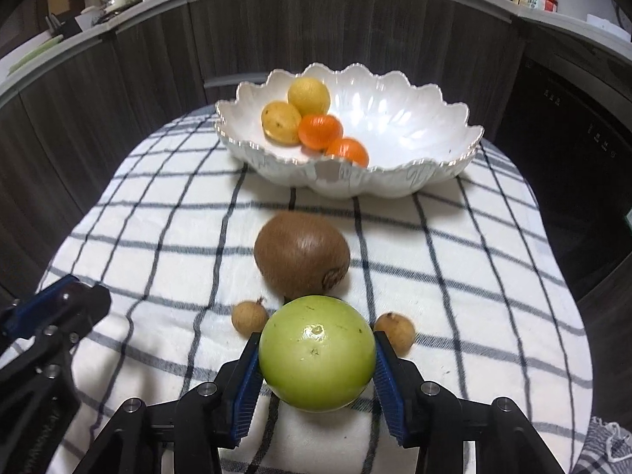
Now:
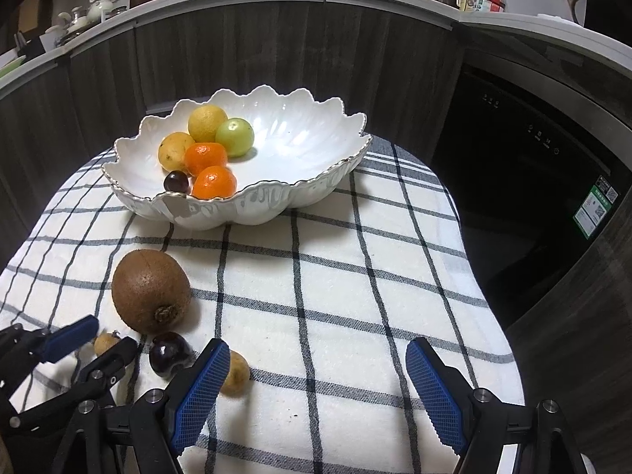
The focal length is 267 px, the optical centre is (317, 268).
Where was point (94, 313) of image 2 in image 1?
[212, 280]
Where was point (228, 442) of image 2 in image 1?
hidden
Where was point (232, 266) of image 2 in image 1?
[370, 235]
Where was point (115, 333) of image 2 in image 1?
[261, 300]
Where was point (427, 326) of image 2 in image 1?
[531, 299]
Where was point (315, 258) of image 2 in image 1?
[442, 233]
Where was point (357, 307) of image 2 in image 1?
[482, 279]
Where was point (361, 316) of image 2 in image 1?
[486, 286]
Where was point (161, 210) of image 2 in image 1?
[308, 173]
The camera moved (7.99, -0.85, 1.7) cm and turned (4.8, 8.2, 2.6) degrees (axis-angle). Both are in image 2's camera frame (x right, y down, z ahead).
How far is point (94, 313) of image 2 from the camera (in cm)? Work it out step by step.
In image 1: (212, 280)
Lens distortion: too large to triangulate
Estimated depth ≈ 16.0 cm
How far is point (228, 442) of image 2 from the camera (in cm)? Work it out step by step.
In image 1: hidden, so can't triangulate
Estimated depth ≈ 12.3 cm
